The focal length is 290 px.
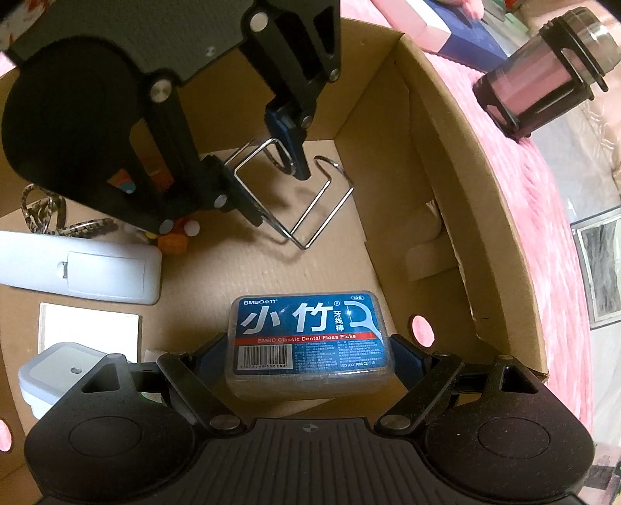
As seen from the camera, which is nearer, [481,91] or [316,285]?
[316,285]

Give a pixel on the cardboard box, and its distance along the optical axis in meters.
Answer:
[458,163], 0.114 meters

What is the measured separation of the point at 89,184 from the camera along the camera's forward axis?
0.216 ft

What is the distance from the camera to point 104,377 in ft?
0.221

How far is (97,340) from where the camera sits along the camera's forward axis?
0.146 m

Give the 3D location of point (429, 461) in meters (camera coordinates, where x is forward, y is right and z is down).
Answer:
(0.042, 0.023, 0.037)

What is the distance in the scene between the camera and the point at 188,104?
0.151m

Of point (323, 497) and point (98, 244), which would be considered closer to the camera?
point (323, 497)

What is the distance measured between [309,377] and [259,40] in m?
0.126

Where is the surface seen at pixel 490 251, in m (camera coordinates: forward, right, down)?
(0.107, 0.078, -0.007)

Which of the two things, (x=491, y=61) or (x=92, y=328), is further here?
(x=491, y=61)

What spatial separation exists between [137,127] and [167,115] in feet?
0.365

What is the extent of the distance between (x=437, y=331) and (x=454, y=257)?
0.048m

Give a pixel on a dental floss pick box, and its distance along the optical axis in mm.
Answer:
(309,334), 114 mm

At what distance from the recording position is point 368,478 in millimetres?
40

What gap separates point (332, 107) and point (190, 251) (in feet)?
0.461

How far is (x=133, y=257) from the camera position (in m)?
0.156

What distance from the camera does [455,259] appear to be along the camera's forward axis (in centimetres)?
13.0

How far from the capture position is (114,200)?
0.081 m
